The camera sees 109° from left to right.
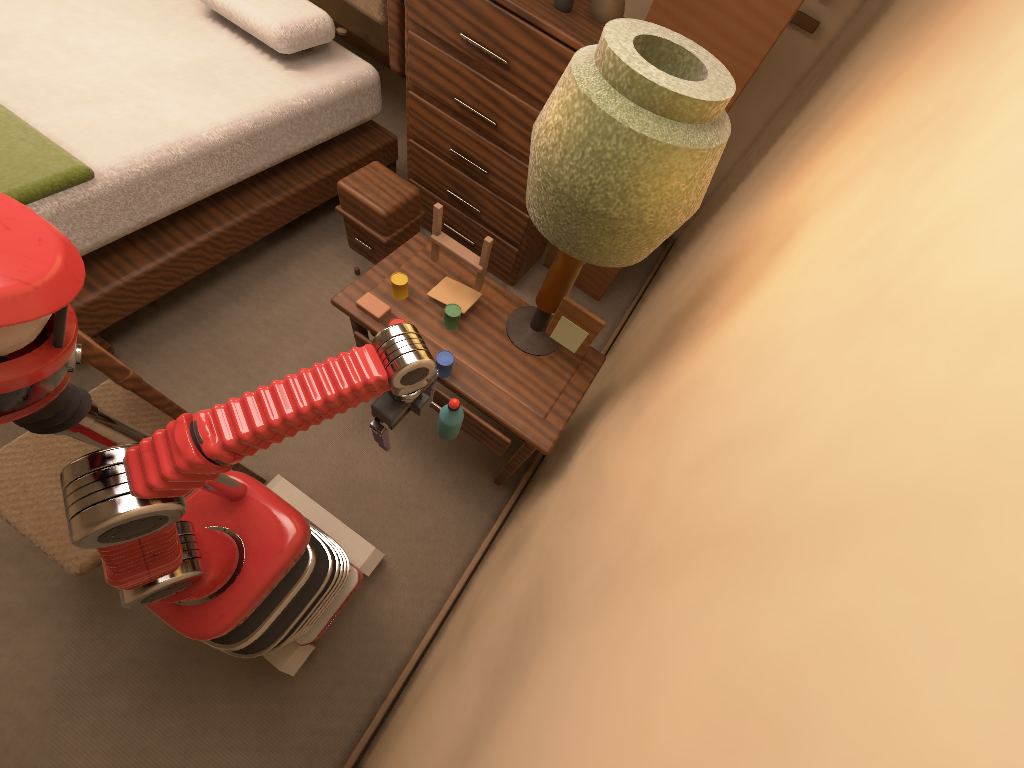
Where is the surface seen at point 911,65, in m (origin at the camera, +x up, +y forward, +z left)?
(0.645, 0.748, -0.809)

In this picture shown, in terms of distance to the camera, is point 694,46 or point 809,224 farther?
point 694,46

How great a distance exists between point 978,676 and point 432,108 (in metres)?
2.50

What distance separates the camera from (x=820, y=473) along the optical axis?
12.71 inches

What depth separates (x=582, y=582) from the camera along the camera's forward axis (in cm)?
62.2

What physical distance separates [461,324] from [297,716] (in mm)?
1647

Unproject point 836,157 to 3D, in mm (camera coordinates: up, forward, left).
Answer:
(497, 810, -712)

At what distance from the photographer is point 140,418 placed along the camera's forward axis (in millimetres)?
1275

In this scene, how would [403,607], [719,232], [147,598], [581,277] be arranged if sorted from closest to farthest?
1. [147,598]
2. [719,232]
3. [403,607]
4. [581,277]

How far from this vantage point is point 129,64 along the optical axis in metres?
1.70

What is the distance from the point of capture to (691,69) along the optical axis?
0.76 m

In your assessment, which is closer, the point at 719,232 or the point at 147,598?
the point at 147,598

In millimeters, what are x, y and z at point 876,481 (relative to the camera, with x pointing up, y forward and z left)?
(-72, 273, -270)

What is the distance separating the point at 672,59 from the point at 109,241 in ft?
7.12

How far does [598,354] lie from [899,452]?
4.184ft

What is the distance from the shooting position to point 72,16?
1.75 meters

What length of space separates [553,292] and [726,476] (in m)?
0.90

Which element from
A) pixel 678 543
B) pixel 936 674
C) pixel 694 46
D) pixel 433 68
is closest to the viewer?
pixel 936 674

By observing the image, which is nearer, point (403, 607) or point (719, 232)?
point (719, 232)

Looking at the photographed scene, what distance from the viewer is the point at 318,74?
199.3cm

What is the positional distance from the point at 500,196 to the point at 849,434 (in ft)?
7.19

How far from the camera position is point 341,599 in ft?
4.75

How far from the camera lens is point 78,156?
1.42 metres
